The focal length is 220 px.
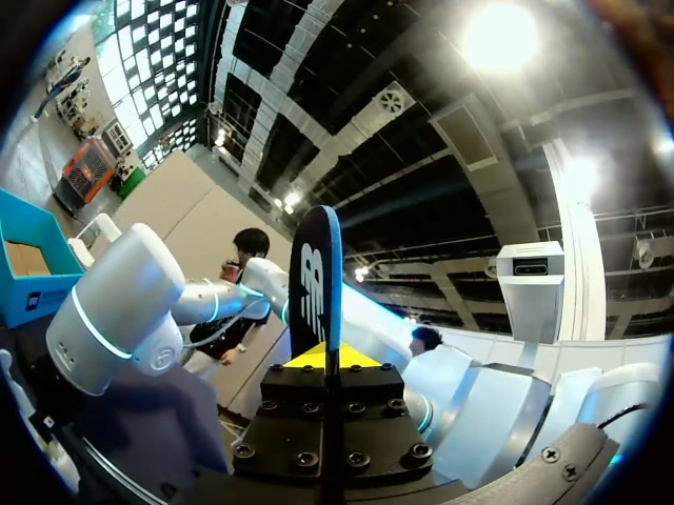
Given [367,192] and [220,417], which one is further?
[367,192]

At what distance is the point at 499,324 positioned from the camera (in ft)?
18.390

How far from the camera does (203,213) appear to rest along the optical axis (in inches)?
79.54

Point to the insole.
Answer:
(315,275)

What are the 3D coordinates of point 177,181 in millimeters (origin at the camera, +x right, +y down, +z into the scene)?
(-1756, -852, 1918)

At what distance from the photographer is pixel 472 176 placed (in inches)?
149.92

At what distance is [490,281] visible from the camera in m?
5.196

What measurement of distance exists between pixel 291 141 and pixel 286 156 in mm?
614

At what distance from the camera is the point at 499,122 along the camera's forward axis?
2.535 metres

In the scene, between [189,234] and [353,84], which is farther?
[353,84]

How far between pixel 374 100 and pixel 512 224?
4.079m

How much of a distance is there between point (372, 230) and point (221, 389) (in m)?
5.945

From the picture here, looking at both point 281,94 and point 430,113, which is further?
point 281,94

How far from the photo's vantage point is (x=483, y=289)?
18.203 ft

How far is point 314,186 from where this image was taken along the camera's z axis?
6.712 m

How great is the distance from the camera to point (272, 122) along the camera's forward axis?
5.414 m

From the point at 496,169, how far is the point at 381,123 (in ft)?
8.638

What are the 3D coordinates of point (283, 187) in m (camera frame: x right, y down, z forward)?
(-1.801, -2.461, 7.409)
